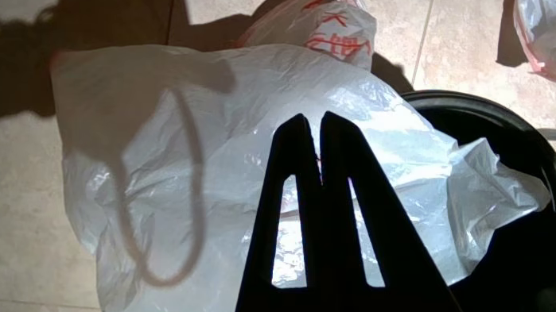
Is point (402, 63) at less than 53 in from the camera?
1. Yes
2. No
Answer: 1
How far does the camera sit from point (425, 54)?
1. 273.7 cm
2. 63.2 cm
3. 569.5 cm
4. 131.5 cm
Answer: 2
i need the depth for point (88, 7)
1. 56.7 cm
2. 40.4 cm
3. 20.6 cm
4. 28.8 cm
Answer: 1
